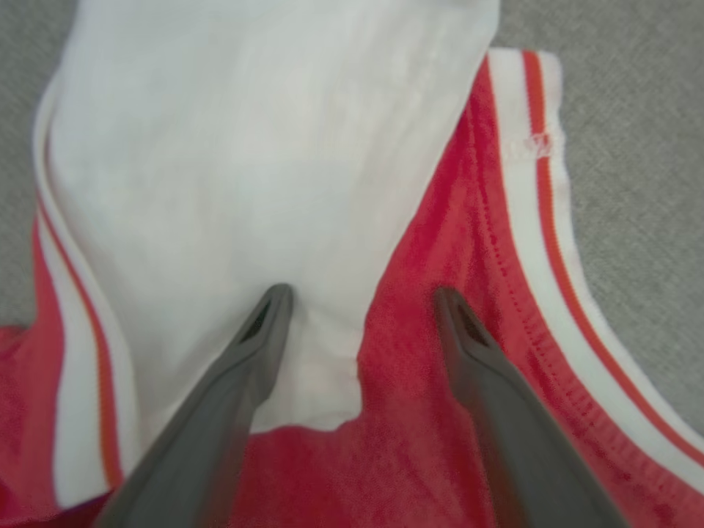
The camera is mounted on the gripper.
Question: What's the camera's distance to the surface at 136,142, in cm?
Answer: 9.5 cm or so.

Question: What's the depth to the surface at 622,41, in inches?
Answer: Its depth is about 3.8 in.

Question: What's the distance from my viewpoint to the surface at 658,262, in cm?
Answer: Roughly 10.0 cm from the viewpoint.

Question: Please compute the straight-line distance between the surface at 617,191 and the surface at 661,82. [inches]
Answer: It's about 1.3 in.

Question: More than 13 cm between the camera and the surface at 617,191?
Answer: no

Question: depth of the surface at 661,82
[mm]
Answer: About 97 mm from the camera.

